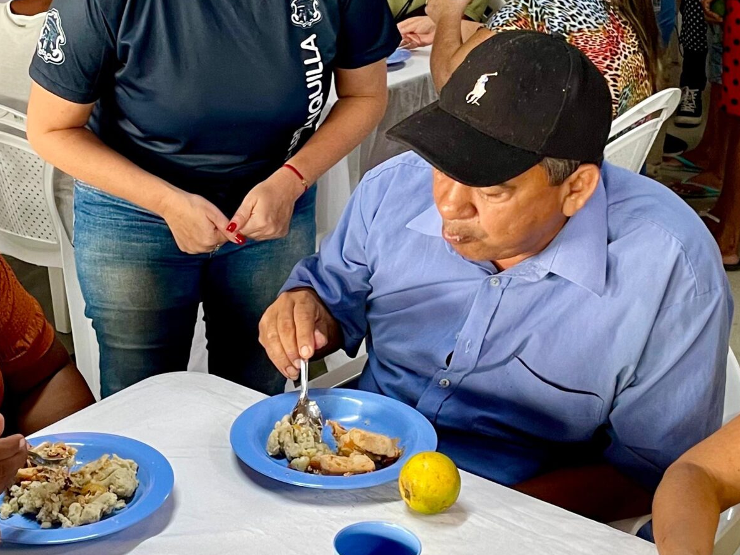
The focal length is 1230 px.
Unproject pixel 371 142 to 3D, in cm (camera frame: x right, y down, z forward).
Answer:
(1, -41, 376)

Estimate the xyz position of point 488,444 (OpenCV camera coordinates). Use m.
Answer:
(0.18, 0.25, 1.84)

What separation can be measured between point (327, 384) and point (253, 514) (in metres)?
0.71

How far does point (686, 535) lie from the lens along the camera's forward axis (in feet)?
4.58

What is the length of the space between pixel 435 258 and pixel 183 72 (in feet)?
1.91

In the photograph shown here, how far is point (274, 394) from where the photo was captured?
223cm

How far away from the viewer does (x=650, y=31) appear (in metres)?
3.41

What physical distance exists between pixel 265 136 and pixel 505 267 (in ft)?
2.00

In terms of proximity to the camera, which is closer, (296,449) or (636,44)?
(296,449)

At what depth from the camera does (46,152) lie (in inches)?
84.4

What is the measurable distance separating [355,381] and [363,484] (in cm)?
75

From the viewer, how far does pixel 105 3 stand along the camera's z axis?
6.63ft

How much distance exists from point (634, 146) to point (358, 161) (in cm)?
85

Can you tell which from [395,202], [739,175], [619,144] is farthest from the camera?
[739,175]

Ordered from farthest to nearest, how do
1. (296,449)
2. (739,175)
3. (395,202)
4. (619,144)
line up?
1. (739,175)
2. (619,144)
3. (395,202)
4. (296,449)

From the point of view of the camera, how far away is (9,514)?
142 centimetres

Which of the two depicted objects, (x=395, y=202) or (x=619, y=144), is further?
(x=619, y=144)

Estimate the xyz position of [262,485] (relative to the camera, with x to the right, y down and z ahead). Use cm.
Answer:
(-13, 26, 154)

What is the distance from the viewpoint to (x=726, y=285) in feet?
5.65

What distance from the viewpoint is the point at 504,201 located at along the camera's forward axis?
5.36 ft

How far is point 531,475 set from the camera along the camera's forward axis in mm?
1810

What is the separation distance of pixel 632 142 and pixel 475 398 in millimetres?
1593

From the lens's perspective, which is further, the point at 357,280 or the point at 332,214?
the point at 332,214
